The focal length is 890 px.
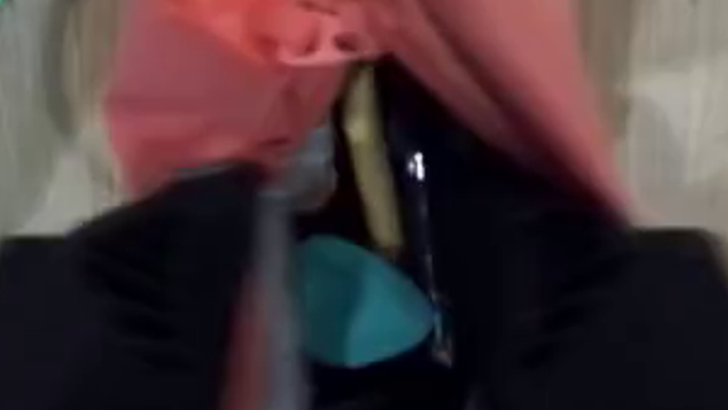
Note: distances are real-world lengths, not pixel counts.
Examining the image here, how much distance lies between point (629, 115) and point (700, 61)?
2.3 cm

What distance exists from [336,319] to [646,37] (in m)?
0.113

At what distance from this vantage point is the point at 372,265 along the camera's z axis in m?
0.240

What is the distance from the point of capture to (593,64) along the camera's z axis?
0.791 ft

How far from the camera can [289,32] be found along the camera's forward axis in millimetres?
185

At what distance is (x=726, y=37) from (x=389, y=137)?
0.305 feet

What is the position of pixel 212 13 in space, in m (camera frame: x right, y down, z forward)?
(-0.032, -0.041, 0.187)

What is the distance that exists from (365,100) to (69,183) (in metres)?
0.105

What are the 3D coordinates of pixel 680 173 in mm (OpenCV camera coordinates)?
(89, -9, 252)

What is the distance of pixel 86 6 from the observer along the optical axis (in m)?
0.249

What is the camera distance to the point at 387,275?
0.789ft

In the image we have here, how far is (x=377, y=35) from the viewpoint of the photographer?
18.4cm

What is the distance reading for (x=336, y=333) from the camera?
0.820 ft

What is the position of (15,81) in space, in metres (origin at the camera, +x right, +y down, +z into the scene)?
(-0.105, -0.037, 0.262)

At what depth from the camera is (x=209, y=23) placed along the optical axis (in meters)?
0.187

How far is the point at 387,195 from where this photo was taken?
9.29 inches
